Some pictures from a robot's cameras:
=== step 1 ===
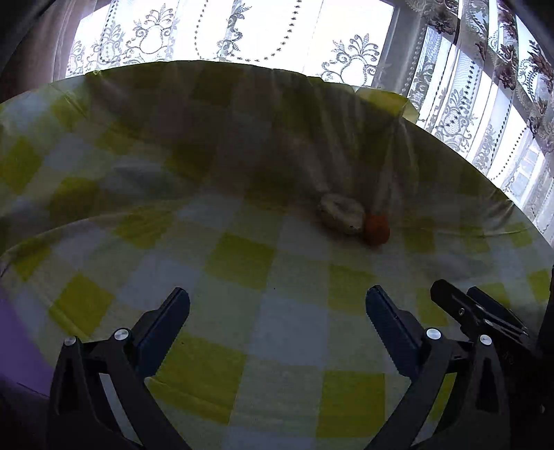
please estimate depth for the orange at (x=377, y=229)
24.4 cm

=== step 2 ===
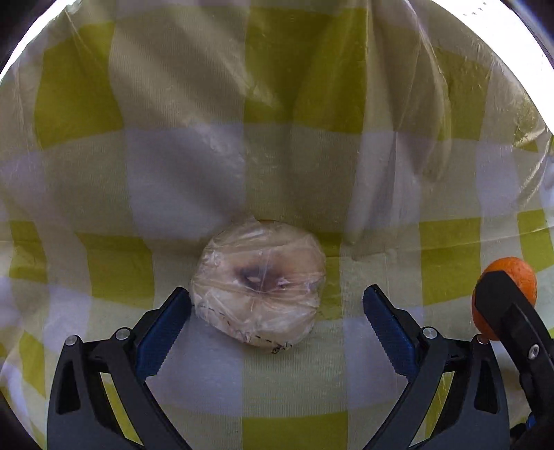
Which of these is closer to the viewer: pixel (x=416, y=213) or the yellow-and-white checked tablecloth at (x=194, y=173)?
the yellow-and-white checked tablecloth at (x=194, y=173)

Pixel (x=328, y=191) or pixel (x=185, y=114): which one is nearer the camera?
pixel (x=185, y=114)

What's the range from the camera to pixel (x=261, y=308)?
8.5 cm

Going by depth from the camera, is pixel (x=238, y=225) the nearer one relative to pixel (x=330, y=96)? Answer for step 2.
no

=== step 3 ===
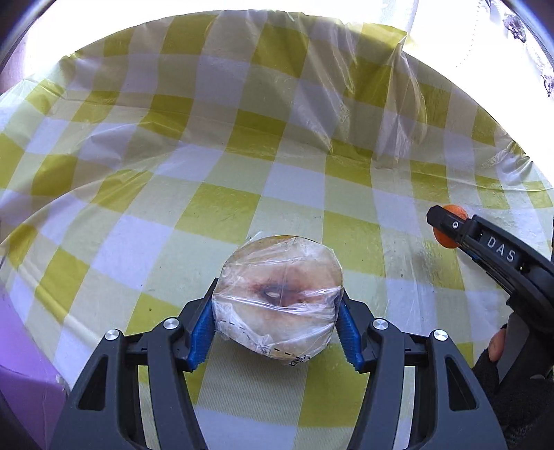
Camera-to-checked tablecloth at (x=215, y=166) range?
25.1 cm

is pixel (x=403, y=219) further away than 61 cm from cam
no

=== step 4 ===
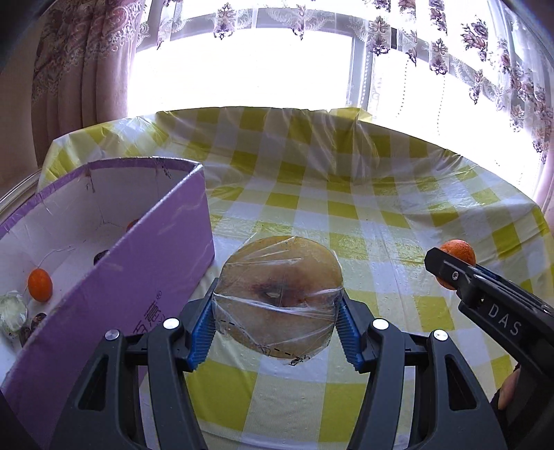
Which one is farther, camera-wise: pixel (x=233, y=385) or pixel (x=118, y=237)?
pixel (x=118, y=237)

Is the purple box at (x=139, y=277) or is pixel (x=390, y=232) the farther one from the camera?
pixel (x=390, y=232)

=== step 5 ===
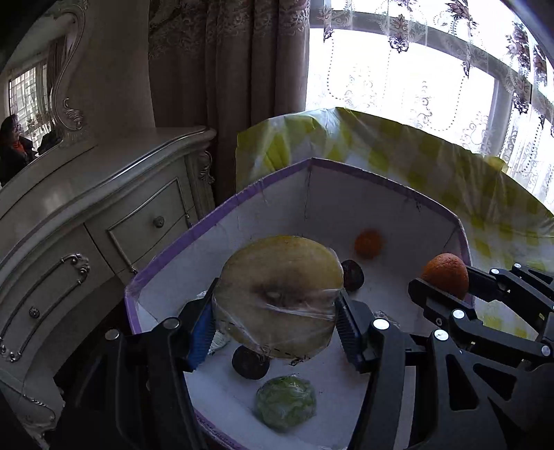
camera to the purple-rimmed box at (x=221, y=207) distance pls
21.5 cm

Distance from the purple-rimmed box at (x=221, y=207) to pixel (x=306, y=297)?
14.9 cm

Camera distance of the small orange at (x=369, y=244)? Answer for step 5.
29.7 cm

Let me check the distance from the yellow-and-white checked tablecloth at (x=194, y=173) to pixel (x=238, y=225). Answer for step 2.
3.6 cm

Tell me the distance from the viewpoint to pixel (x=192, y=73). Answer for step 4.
43.3 cm

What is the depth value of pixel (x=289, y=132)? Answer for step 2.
8.8 cm

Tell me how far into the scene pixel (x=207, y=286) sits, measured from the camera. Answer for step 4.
22.2 cm

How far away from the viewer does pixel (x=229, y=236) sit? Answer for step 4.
29.9 cm

